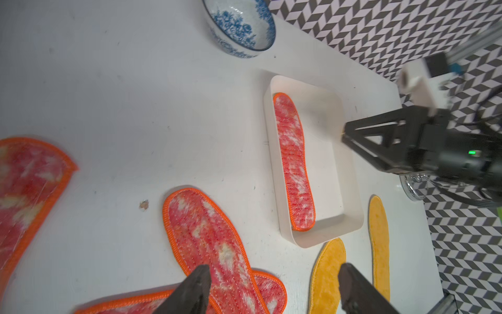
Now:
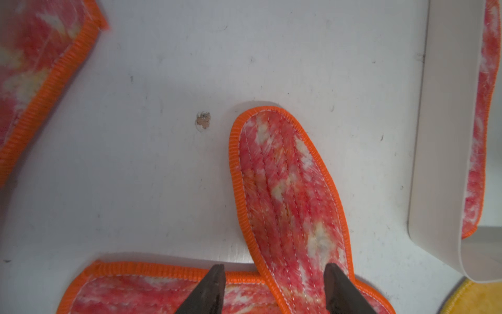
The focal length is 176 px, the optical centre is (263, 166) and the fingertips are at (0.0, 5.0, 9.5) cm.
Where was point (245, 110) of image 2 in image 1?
[170, 194]
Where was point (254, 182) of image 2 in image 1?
[180, 231]
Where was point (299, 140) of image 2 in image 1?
[205, 201]
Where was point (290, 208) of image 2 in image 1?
[205, 240]
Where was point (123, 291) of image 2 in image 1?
out of view
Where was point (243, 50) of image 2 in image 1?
[163, 162]
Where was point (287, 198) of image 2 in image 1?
[202, 235]
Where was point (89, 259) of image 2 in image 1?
[71, 311]
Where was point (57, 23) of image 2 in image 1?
[49, 176]
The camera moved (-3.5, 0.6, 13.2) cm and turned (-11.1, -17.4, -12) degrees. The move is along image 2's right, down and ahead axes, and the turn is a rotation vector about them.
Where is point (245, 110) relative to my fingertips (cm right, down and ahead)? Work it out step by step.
In image 1: (170, 194)
Lens distortion: small, but non-square pixels can throw off triangulation
Depth ~ 12.6 cm
Right of the camera ~ -1.3 cm
Down from the camera ~ -3.7 cm
Offset = (right, down, depth) - fingertips = (-1.3, -3.7, 12.6) - (0.0, 5.0, 9.5) = (-1.3, -8.7, 3.1) cm
If I closed now, would that point be between the fingertips? no
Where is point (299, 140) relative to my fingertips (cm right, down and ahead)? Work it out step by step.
In image 1: (205, 201)
Lens distortion: small
With the camera's turn undone = (205, 201) rotated by (11.1, 17.4, 12) degrees = (259, 159)
Disparity in x = 259 - 299 = -40 px
Pixels from centre = 259 - 263 = -4 px
Depth = (focal length * move right - pixels from centre * move ahead) / disparity = (176 * (-3.5) - (-4) * 13.2) / (-40) = (-616 - (-52.8)) / (-40) = -563.2 / (-40) = 14.1 cm
Right of the camera = (x - centre x) * depth / focal length = (299 - 263) * 14.1 / 176 = 2.9 cm
Down from the camera = (y - centre y) * depth / focal length = (140 - 166) * 14.1 / 176 = -2.1 cm
Offset = (right, down, depth) - fingertips = (2.9, -2.1, 14.1) - (0.0, 5.0, 9.5) = (2.9, -7.1, 4.6) cm
If I closed now, would that point be between the fingertips? no
